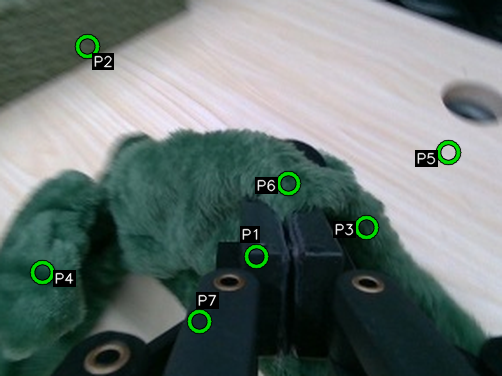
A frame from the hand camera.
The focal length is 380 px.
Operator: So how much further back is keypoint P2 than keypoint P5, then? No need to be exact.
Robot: That's about 7 centimeters.
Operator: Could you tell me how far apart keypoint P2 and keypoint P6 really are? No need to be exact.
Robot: About 32 centimeters apart.
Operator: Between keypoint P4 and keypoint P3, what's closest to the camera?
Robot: Keypoint P3 is nearer.
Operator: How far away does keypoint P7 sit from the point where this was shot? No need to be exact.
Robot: 6 centimeters, roughly.
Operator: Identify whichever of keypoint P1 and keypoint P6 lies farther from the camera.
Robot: That would be keypoint P6.
